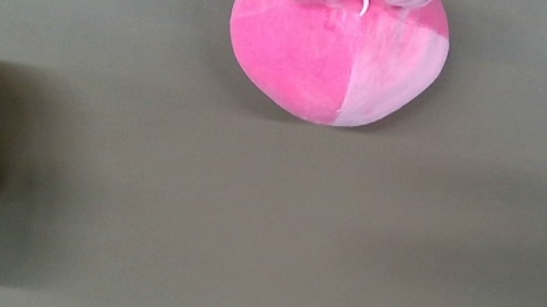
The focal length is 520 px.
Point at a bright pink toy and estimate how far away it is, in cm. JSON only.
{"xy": [341, 31], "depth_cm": 37.1}
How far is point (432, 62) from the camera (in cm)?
43.2
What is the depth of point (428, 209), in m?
0.551
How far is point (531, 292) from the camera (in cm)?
56.9
